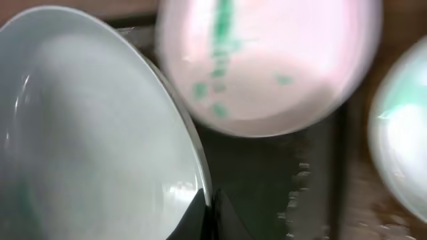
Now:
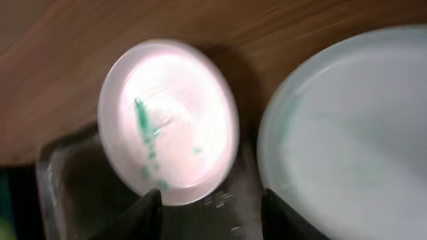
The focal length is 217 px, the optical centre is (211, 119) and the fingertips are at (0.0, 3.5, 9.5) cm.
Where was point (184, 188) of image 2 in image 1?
[248, 120]
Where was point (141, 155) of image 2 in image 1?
[200, 70]
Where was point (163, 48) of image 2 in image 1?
out of view
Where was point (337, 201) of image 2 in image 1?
out of view
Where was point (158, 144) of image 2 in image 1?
[233, 61]
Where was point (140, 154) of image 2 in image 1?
[200, 68]
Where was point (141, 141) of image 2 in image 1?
[208, 53]
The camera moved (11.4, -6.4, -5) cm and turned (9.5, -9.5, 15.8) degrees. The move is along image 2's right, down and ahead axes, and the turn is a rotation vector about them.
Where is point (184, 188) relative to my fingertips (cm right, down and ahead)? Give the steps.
Same point in image 1: (248, 120)
Lens distortion: small
With the camera's turn undone = (248, 120) rotated by (-9.5, 9.5, -15.8) degrees = (291, 141)
Shift in x = 291 - 184 = 107 px
Pixels from centre = 291 - 211 = 80 px
Depth = (focal length * move right - pixels from centre * move ahead) / shift = (217 * 11.4 - 80 * (-5)) / 107 = (2473.8 - (-400)) / 107 = 2873.8 / 107 = 26.9 cm
Right of the camera = (x - centre x) * depth / focal length = (184 - 211) * 26.9 / 217 = -3.3 cm
Down from the camera = (y - centre y) * depth / focal length = (188 - 119) * 26.9 / 217 = 8.6 cm
From the fingertips = (right, down, depth) - fingertips = (-3.3, 8.6, 26.9) - (0.0, 3.5, 9.5) = (-3.3, 5.1, 17.4) cm
Between the fingers? no
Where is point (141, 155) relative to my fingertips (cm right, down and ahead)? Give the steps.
Same point in image 1: (200, 70)
Lens distortion: small
With the camera's turn undone = (200, 70) rotated by (-9.5, 9.5, -15.8) degrees = (228, 106)
Shift in x = 228 - 141 = 87 px
Pixels from centre = 228 - 211 = 17 px
Depth = (focal length * move right - pixels from centre * move ahead) / shift = (217 * 11.4 - 17 * (-5)) / 87 = (2473.8 - (-85)) / 87 = 2558.8 / 87 = 29.4 cm
Right of the camera ≈ -9.6 cm
Down from the camera ≈ 5.0 cm
From the fingertips = (right, down, depth) - fingertips = (-9.6, 5.0, 29.4) - (0.0, 3.5, 9.5) = (-9.6, 1.5, 19.9) cm
Between the fingers? no
